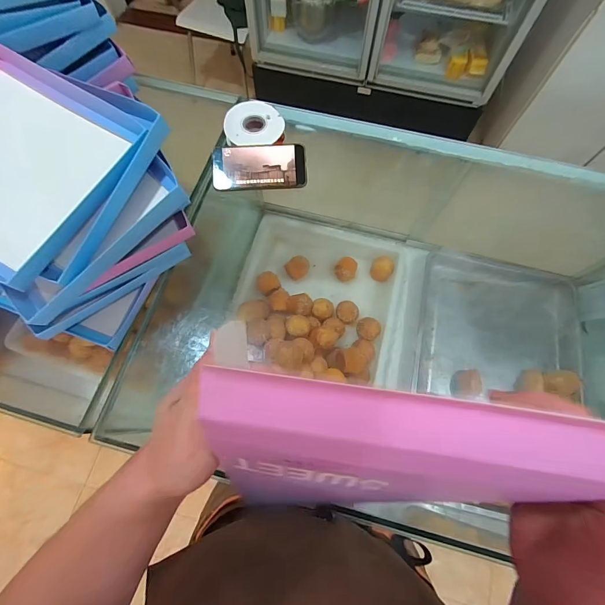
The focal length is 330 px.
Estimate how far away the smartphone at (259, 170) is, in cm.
57.0
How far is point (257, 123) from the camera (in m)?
0.58
